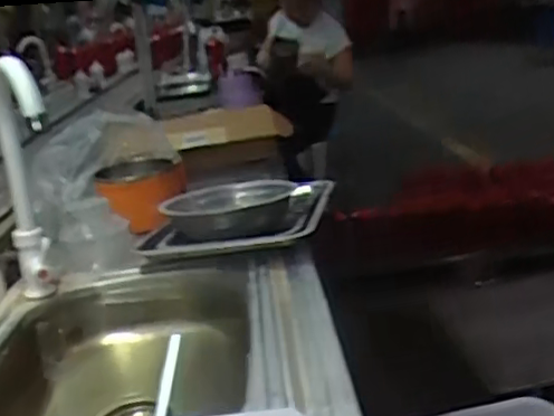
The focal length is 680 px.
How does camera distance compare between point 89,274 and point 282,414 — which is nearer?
point 282,414

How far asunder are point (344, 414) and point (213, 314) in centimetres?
43.2

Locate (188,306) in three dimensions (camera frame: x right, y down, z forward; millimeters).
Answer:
(-127, 141, 967)

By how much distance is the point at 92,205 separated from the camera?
1010mm

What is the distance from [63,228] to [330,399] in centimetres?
55.0

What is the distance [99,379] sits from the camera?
854 mm

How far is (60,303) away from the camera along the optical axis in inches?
35.65

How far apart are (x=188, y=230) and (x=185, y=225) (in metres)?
0.022

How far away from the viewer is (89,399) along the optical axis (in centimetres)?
86.3

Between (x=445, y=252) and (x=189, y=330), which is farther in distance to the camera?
(x=445, y=252)

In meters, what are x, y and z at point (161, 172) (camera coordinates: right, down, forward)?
(-0.191, -0.058, 1.117)

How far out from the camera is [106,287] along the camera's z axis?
92.7 centimetres

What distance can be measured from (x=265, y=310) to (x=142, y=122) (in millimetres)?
510

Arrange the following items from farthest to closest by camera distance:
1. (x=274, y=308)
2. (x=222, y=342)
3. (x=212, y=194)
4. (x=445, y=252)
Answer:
(x=445, y=252) > (x=212, y=194) > (x=222, y=342) > (x=274, y=308)

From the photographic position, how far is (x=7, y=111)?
2.544ft

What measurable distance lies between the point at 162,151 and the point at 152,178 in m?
0.154

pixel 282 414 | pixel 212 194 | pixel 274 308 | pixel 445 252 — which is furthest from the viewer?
pixel 445 252

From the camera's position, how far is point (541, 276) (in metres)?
2.226

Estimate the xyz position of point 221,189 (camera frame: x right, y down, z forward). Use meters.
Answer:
(-0.086, -0.029, 1.049)

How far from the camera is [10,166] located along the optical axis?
2.796 ft

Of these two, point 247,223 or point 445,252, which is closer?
point 247,223

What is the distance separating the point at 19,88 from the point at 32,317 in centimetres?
31.9

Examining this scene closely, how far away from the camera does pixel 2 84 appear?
0.745m
